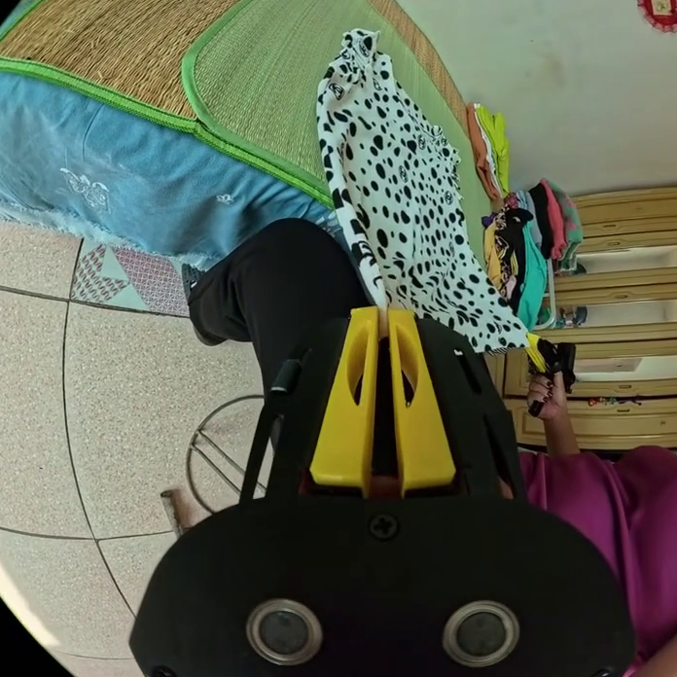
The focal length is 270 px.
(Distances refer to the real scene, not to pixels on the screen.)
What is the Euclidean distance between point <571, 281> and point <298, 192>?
227.9 centimeters
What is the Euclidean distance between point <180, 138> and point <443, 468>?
38.5 centimeters
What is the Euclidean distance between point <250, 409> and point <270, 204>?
82.4 centimeters
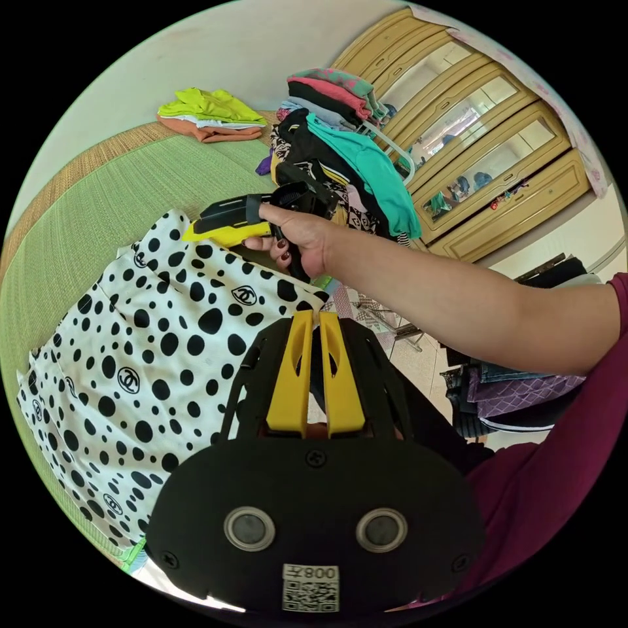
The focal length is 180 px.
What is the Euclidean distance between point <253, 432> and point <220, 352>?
25.9 centimeters
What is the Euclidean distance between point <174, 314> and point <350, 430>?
32.6 centimeters
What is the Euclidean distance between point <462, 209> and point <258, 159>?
147.8 centimeters
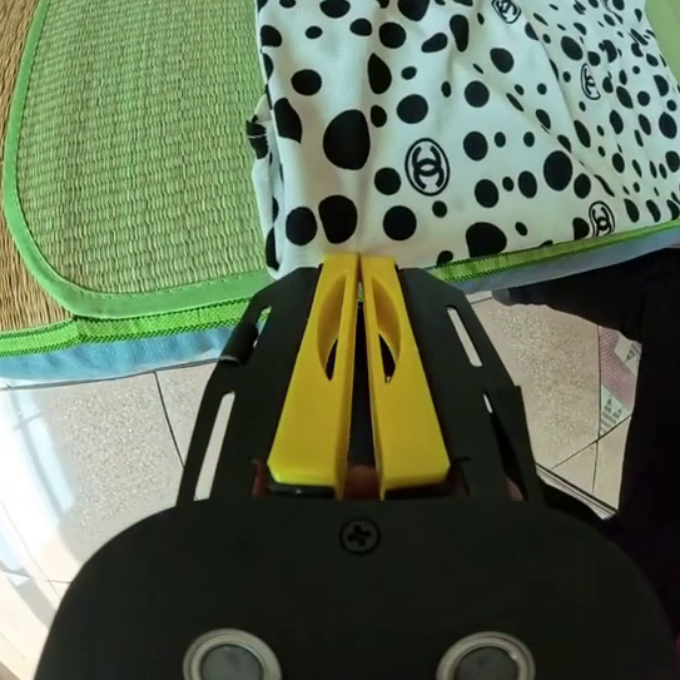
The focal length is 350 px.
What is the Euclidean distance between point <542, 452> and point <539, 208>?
114.3 centimeters
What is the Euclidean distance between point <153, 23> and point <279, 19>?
11.4 centimeters
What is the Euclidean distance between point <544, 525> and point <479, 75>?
32.3 centimeters
